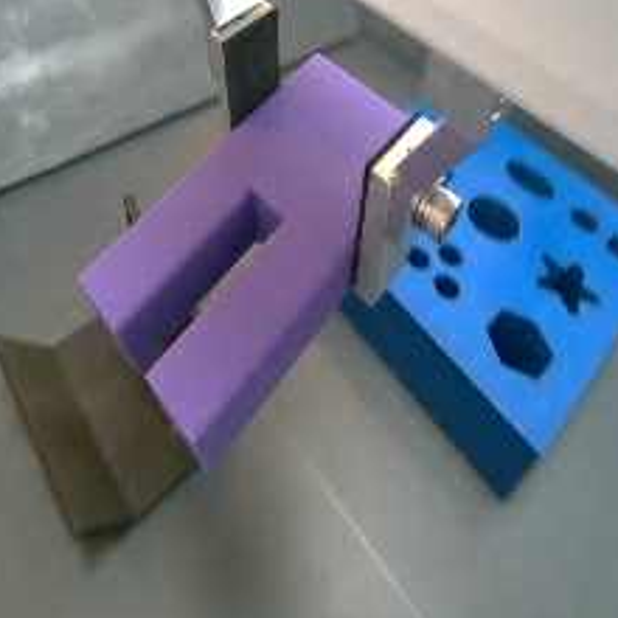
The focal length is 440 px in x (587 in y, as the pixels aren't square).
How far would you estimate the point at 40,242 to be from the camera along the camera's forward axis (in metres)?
0.358

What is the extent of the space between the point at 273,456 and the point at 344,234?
19.2cm

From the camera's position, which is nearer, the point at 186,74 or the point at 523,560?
the point at 523,560

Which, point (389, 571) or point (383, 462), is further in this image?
point (383, 462)

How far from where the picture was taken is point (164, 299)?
0.401ft

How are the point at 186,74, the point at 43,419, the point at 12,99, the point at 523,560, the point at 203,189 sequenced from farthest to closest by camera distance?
the point at 186,74 > the point at 12,99 > the point at 523,560 > the point at 43,419 > the point at 203,189

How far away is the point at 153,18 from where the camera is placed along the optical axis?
1.472ft

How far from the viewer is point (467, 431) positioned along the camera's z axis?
0.298 meters

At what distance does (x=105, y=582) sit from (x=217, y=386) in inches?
7.59

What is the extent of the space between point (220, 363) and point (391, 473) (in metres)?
0.216

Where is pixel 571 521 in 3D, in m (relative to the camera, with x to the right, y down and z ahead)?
(0.171, 0.104, 0.295)

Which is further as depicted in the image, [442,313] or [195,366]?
[442,313]

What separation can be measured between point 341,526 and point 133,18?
16.47 inches

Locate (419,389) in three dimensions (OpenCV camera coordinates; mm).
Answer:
(80, 43, 320)

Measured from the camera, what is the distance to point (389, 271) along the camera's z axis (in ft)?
0.413

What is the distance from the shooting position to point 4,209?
37.1cm

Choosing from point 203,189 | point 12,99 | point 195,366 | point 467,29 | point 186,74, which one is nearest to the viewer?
point 467,29

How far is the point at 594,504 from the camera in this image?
303 mm

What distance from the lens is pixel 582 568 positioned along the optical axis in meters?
0.281

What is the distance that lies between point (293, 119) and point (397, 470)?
0.211 meters

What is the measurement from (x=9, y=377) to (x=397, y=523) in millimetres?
246

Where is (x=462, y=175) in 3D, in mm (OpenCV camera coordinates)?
(134, -88, 387)

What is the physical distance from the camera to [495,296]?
0.317m
